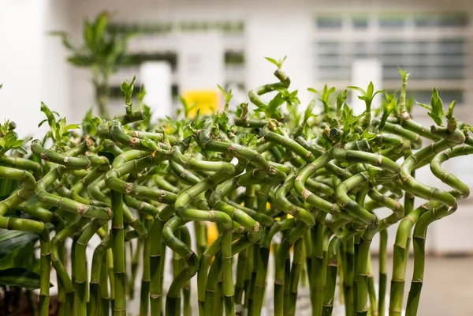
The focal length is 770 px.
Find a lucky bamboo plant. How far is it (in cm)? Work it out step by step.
Position in the image: (98, 54)
Edges: (95, 17), (105, 118)
Apparent size = √((105 − 95)² + (118 − 17)²) = 101 px
Real size ≈ 50.0 cm
Depth = focal length × real size / apparent size = 770 × 50.0 / 101 = 381.2 cm
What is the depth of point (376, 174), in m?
1.699
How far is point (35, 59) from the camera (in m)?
3.613
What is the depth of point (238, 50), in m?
4.312
